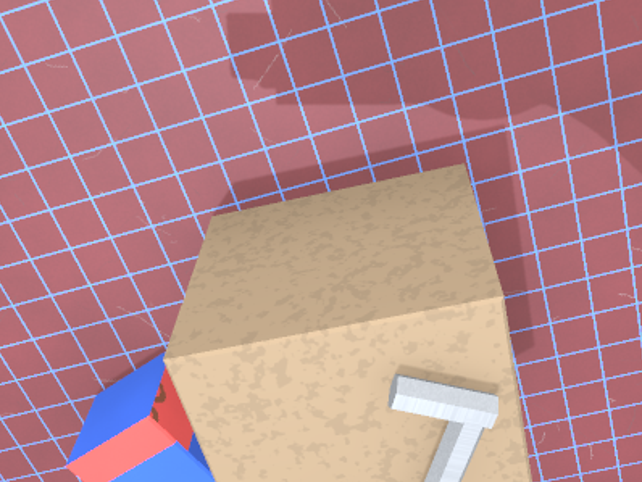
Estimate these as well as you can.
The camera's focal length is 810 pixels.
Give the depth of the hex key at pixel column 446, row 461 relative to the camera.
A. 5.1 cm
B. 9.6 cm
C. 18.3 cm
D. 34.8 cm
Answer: C
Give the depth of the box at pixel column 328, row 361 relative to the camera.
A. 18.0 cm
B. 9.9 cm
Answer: A
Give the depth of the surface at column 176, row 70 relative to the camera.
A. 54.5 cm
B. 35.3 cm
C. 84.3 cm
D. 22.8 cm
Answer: D
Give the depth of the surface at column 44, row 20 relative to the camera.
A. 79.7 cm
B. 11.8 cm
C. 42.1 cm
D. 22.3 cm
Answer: D
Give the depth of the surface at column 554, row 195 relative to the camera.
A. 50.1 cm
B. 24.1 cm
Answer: B
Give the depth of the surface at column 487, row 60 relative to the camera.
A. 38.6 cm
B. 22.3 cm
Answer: B
